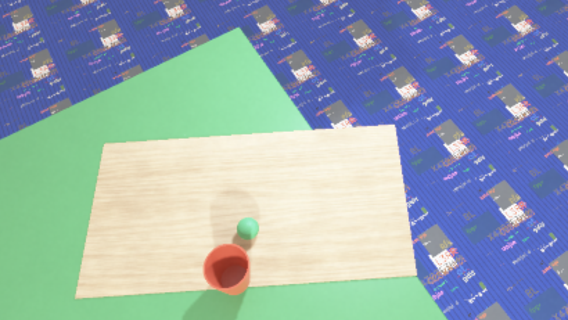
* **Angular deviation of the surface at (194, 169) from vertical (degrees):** 90
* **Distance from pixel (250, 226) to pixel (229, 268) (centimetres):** 8
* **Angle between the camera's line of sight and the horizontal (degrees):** 62
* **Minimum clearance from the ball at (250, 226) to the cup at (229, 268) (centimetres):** 4
